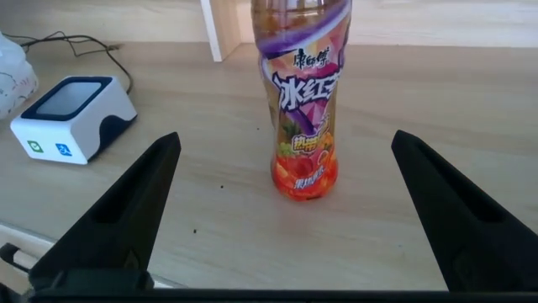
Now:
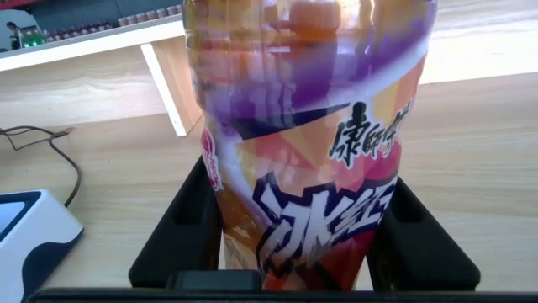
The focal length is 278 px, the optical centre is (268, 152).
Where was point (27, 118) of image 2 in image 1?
[83, 29]
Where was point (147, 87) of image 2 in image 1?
[191, 14]
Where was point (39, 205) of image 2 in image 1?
[111, 87]
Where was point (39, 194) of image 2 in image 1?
[111, 78]
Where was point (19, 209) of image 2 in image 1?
[97, 87]
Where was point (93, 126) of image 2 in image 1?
[140, 45]
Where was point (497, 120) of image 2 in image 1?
[494, 82]
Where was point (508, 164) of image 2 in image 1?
[484, 115]
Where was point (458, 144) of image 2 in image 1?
[451, 96]
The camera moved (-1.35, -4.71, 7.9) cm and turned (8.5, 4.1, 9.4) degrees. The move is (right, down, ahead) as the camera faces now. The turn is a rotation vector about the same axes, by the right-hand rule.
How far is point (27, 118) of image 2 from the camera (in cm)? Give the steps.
Match in image 1: (83, 29)
Lens distortion: small
Without the rotation = (83, 29) rotated by (-8.5, -4.1, -9.4) degrees = (48, 103)
Shift in x = 48 − 27 = 21 px
Pixels from centre = 48 − 268 = -220 px
Depth = (focal length × move right − pixels from centre × move ahead) ÷ shift = (278 × (-1.35) − (-220) × 7.9) ÷ 21 = (-375.3 − (-1738)) ÷ 21 = 1362.7 ÷ 21 = 64.9 cm
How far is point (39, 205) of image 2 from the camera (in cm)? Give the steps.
Match in image 1: (111, 87)
Lens distortion: small
Without the rotation = (111, 87) rotated by (-8.5, -4.1, -9.4) degrees = (81, 156)
Shift in y = 156 − 205 = -49 px
Pixels from centre = 156 − 152 = 4 px
Depth = (focal length × move down − pixels from centre × move ahead) ÷ shift = (278 × (-4.71) − 4 × 7.9) ÷ (-49) = (-1309.38 − 31.6) ÷ (-49) = -1340.98 ÷ (-49) = 27.4 cm
